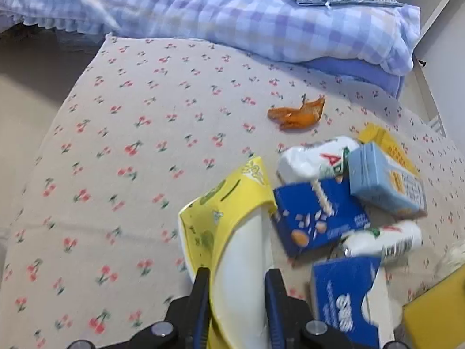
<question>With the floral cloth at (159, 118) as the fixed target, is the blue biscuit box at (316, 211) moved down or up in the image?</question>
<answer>Up</answer>
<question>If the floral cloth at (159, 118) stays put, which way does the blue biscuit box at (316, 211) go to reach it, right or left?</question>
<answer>Left</answer>
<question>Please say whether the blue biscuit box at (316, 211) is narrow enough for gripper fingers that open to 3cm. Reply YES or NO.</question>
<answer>NO</answer>
